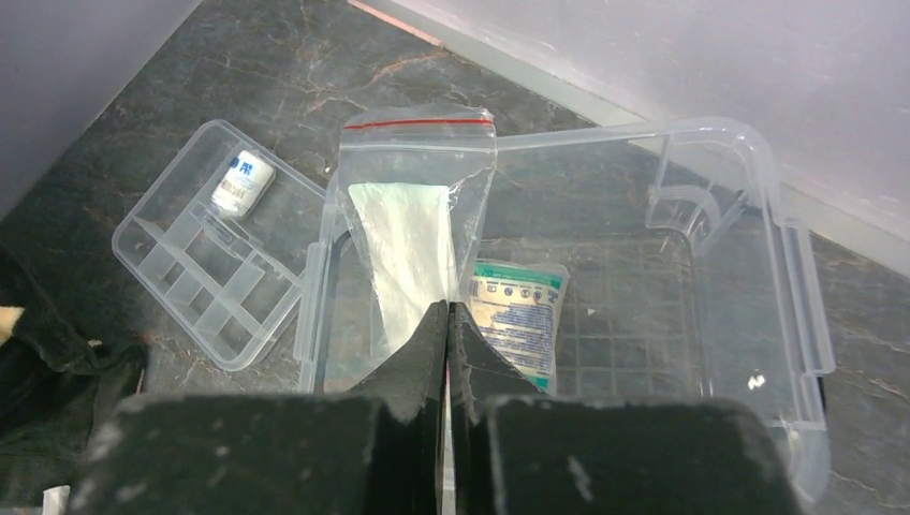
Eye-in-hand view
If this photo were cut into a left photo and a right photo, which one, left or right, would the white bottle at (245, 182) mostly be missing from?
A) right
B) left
A
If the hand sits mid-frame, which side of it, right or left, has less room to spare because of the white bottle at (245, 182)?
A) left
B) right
A
